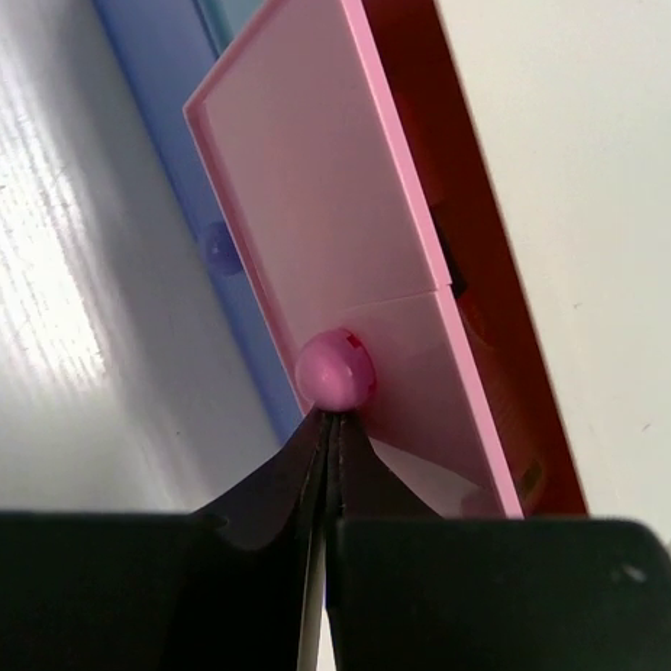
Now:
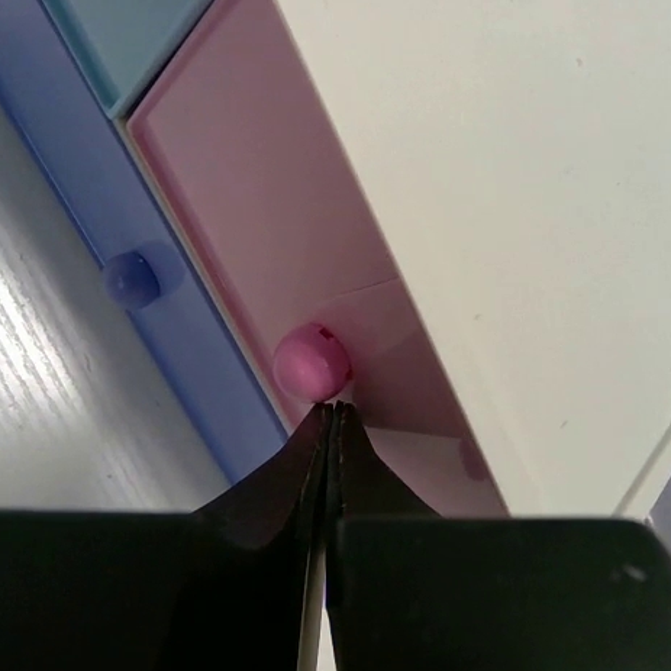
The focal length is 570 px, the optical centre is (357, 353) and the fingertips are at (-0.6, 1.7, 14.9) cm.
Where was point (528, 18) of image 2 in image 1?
[652, 20]
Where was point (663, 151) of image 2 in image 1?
out of view
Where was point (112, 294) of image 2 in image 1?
[206, 258]
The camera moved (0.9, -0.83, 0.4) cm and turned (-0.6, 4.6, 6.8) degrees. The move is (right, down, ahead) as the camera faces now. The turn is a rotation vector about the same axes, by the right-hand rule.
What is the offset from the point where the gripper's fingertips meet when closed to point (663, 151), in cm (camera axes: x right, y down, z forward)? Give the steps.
In image 1: out of view, so can't triangulate
Depth ~ 16.9 cm
Right of the camera ~ 9.2 cm
Down from the camera ~ -6.1 cm
Offset = (right, down, depth) - fingertips = (9.2, -6.1, 16.9) - (-0.6, 1.7, 14.9) = (9.8, -7.8, 2.0) cm
Between the fingers? no
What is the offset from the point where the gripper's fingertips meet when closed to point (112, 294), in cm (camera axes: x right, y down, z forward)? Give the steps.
In image 1: (206, 258)
Lens distortion: small
Without the rotation = (206, 258) rotated by (0.6, -4.6, -6.8) degrees = (145, 271)
Shift in x = 145 - 112 = 33 px
Pixels from centre = 145 - 357 = -212 px
Depth = (focal length * move right - pixels from centre * move ahead) / shift = (570 * 0.9 - (-212) * 0.4) / 33 = (513 - (-84.8)) / 33 = 597.8 / 33 = 18.1 cm
Right of the camera = (x - centre x) * depth / focal length = (112 - 357) * 18.1 / 570 = -7.8 cm
Down from the camera = (y - centre y) * depth / focal length = (294 - 353) * 18.1 / 570 = -1.9 cm
Offset = (right, down, depth) - fingertips = (-7.8, -1.9, 18.1) - (-0.6, 1.7, 14.9) = (-7.2, -3.6, 3.2) cm
Between the fingers? no
